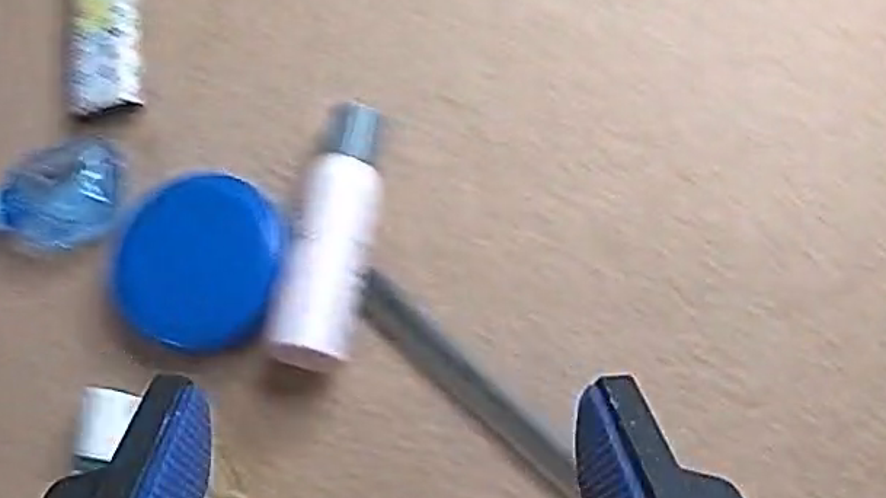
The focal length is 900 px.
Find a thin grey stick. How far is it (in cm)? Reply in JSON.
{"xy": [472, 393], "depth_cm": 22.2}
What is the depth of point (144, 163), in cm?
26.5
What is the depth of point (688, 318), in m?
0.223
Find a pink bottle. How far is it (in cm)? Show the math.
Pixel: (330, 240)
Opposite edges: (298, 372), (365, 107)
Size in pixels = √((365 - 298)² + (372 - 107)²) = 273 px
Physical size ≈ 7.5 cm
Distance from the camera = focal length · physical size / size in pixels = 900 · 7.5 / 273 = 24.7 cm
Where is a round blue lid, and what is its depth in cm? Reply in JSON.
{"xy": [200, 264], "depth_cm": 23.3}
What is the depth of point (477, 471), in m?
0.214
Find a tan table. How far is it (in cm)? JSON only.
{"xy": [822, 174], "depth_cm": 23.4}
